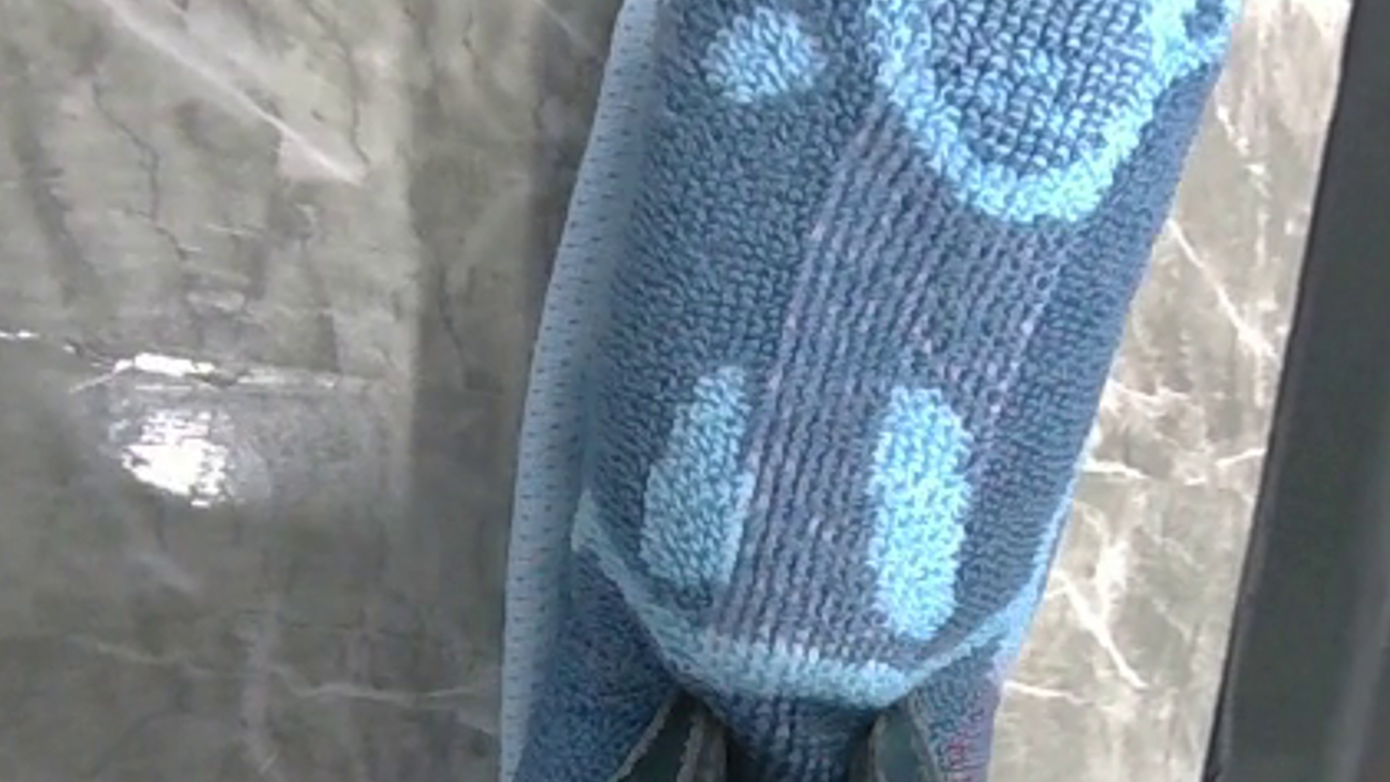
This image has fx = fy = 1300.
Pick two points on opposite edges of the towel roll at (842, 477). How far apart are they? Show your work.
Real span ≈ 5.8 cm
Edges: (531, 377), (1056, 547)
Span in the image = √((1056 − 531)² + (547 − 377)²) = 552 px
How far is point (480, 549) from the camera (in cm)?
15.0
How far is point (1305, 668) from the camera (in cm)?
29.8
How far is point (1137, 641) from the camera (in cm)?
25.1
